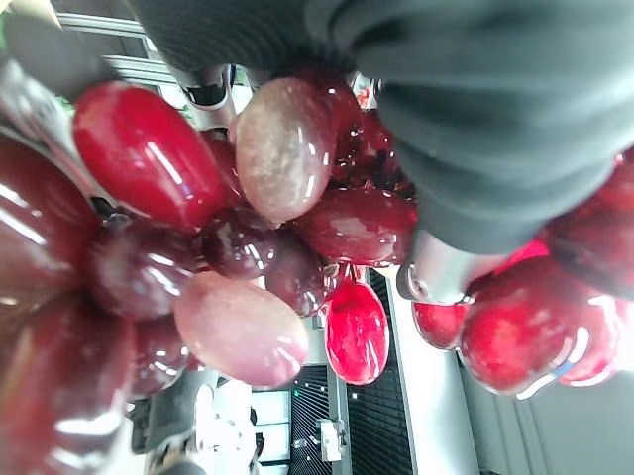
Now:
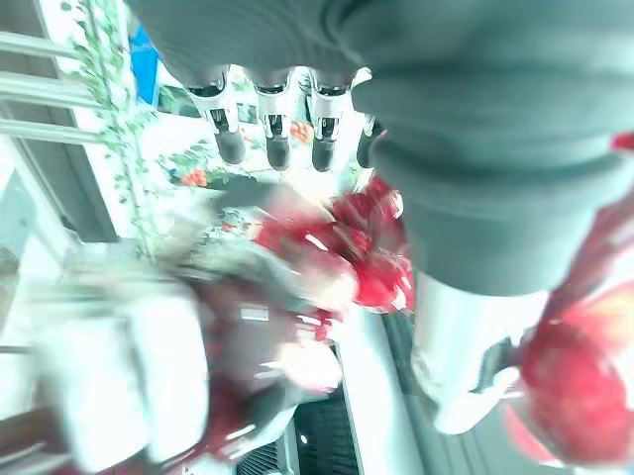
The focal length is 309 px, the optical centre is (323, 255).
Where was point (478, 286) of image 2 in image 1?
on the gripper
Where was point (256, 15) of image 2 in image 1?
moved
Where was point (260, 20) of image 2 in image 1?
moved
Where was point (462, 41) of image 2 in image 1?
on the gripper
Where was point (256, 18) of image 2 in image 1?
moved
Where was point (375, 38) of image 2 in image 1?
on the gripper
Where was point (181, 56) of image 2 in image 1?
on the gripper
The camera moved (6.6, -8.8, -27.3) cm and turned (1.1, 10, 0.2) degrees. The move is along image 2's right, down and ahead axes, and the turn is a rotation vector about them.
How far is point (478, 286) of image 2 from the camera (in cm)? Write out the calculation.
Same point in image 1: it moves with the camera, so can't triangulate
Depth by eye ≈ 7.6 cm
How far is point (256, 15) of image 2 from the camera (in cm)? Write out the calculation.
Same point in image 1: it moved, so can't triangulate
Depth by eye ≈ 6.6 cm
